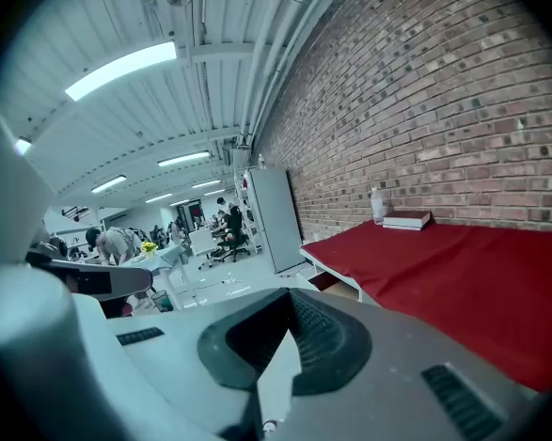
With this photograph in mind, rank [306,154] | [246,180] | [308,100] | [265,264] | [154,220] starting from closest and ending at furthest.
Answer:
[308,100] → [306,154] → [246,180] → [265,264] → [154,220]

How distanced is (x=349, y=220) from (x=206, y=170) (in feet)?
14.276

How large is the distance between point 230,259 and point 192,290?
3.991 ft

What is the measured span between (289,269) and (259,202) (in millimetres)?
1066

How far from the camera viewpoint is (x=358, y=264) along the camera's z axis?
0.409 metres

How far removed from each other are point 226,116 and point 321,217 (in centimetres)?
266.5

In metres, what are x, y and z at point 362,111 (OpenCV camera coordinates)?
(0.555, -0.721, 0.697)

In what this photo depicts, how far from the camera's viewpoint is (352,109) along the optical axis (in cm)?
76.2

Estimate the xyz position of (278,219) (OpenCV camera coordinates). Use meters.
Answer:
(0.039, -0.013, 1.973)

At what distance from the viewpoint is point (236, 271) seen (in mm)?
2437

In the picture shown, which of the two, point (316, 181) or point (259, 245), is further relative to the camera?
point (259, 245)

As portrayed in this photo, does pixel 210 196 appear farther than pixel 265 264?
Yes

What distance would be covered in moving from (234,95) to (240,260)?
10.180 feet

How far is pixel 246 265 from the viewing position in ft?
8.564

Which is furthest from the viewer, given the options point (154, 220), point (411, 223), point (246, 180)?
point (154, 220)

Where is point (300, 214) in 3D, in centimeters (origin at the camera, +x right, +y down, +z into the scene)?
(35.5, -8.3, 204.1)

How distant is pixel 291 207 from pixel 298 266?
88.8 centimetres

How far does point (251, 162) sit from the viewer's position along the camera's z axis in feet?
13.466

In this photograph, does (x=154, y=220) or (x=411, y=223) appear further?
(x=154, y=220)

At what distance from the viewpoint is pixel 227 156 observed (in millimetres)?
3712

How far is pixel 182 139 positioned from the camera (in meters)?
2.556

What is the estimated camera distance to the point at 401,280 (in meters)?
0.270

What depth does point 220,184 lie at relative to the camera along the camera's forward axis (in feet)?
14.110
